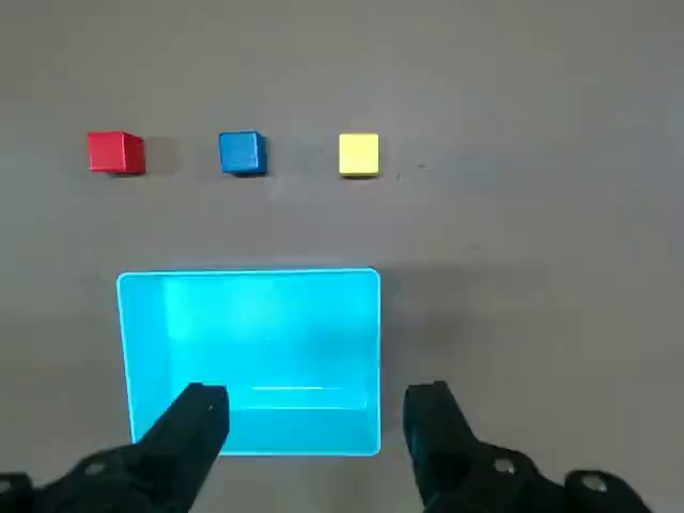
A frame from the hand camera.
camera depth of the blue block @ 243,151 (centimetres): 52.3
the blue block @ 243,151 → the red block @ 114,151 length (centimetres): 16.7
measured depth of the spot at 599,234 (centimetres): 57.3
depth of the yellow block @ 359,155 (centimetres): 52.1
